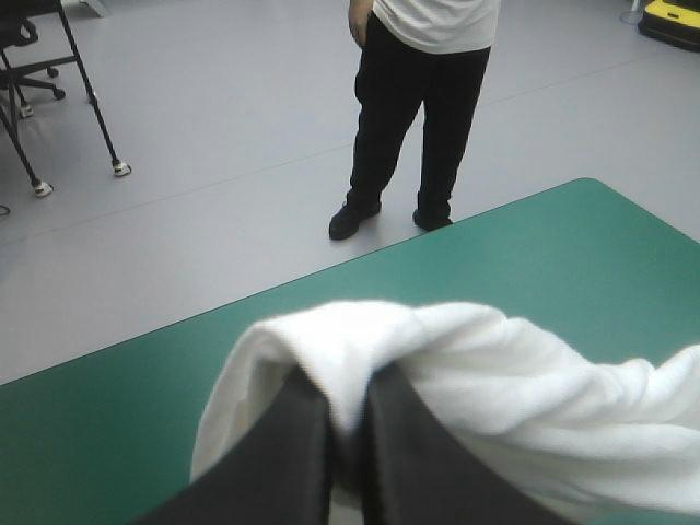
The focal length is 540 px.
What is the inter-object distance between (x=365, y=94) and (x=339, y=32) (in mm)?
2529

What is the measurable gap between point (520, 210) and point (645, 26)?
3657mm

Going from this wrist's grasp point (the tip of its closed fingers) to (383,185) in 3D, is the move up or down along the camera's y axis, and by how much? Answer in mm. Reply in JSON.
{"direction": "up", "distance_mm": 222}

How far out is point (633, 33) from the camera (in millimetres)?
3754

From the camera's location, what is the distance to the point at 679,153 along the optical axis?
8.357 feet

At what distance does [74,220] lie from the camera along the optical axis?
7.681 feet

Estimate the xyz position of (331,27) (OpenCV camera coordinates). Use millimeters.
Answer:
(-103, -1547, 4039)

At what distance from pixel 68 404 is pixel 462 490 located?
75.8 cm

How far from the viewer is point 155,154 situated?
2.740m

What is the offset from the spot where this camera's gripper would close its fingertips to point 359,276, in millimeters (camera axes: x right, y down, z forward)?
(20, 33, 737)

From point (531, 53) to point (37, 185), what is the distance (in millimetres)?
3003

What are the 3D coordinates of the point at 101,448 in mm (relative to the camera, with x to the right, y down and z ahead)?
(-290, 254, 648)

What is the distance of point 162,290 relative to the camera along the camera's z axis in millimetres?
1974

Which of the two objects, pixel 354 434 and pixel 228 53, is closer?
pixel 354 434

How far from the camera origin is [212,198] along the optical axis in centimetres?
241.2

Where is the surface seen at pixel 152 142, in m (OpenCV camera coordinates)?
(-1.010, -0.486, 2.842)

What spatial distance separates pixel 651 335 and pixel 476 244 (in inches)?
11.05

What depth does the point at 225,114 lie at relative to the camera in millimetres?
3050

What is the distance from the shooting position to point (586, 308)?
0.776 metres

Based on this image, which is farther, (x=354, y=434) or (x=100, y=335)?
(x=100, y=335)

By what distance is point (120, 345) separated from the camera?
772mm

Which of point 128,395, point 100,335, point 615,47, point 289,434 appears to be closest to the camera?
point 289,434

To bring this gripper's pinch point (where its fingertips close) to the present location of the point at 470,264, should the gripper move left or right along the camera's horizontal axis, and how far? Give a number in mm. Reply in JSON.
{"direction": "right", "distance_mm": 198}

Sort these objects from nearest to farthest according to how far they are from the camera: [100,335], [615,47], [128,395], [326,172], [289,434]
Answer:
1. [289,434]
2. [128,395]
3. [100,335]
4. [326,172]
5. [615,47]

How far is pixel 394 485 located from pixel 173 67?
3898 mm

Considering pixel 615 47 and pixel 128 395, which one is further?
pixel 615 47

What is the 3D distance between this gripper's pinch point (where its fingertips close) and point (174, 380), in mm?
661
